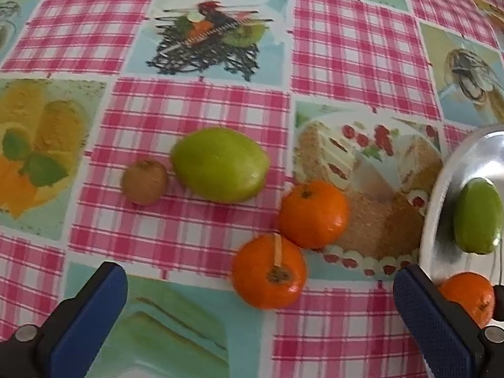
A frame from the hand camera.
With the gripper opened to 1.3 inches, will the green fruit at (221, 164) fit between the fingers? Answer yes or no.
no
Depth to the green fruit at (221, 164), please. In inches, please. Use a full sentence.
Judging by eye, the green fruit at (221, 164) is 6.1 inches from the camera.
